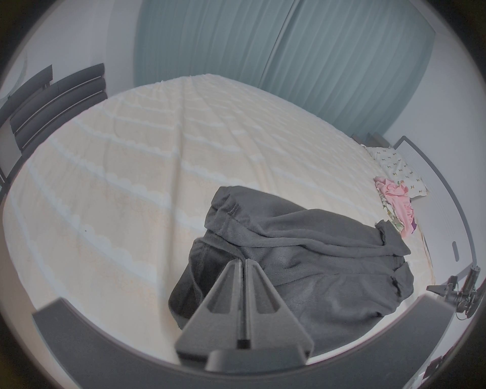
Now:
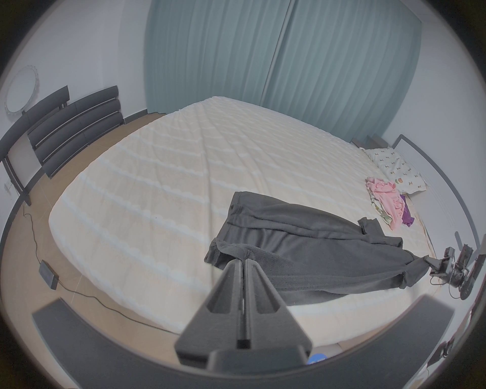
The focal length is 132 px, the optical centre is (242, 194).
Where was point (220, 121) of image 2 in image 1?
[210, 95]
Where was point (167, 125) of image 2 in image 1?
[142, 95]
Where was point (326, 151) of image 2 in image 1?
[334, 143]
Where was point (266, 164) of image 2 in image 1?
[270, 147]
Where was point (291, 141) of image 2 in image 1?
[297, 126]
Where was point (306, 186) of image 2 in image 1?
[322, 183]
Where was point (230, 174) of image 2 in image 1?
[215, 156]
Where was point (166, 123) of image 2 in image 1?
[141, 93]
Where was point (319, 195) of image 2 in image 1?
[337, 195]
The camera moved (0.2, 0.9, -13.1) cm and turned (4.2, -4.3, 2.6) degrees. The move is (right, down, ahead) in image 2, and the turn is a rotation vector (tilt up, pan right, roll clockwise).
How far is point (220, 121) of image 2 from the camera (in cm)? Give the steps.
Match in image 1: (210, 95)
Lens distortion: too large to triangulate
Depth by eye ≈ 60.6 cm
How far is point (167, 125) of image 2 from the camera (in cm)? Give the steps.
Match in image 1: (142, 95)
Lens distortion: too large to triangulate
Depth by eye ≈ 48.1 cm
